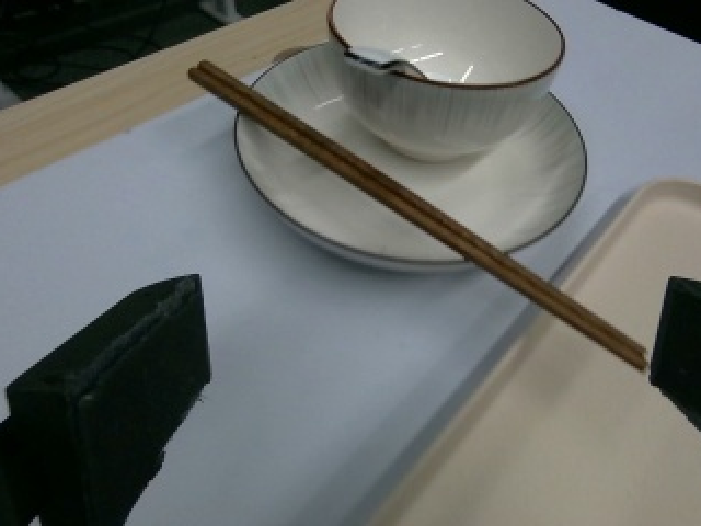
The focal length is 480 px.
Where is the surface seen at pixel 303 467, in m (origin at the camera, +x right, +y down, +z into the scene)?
(-0.017, 0.075, 0.174)

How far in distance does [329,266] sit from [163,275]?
7.5cm

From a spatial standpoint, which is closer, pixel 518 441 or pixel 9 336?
pixel 518 441

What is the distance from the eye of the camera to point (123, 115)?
0.326 m

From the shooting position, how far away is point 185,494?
0.169 meters

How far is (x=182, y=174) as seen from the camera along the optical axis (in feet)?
0.863

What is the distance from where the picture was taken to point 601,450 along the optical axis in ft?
0.578

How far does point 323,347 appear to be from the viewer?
0.668 ft

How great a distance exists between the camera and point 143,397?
2.75 inches

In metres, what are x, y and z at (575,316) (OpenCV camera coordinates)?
(0.085, 0.020, 0.174)

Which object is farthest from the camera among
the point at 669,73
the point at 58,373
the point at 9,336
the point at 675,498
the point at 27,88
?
the point at 27,88

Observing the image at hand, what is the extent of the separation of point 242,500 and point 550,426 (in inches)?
4.67

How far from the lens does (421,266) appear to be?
198 millimetres

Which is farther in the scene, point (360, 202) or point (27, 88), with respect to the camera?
point (27, 88)

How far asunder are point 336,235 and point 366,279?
26mm

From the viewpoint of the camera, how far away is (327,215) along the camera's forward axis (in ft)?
0.783

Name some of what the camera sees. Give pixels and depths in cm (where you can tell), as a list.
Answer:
- saucer [491, 207]: 24.6 cm
- chopsticks [417, 207]
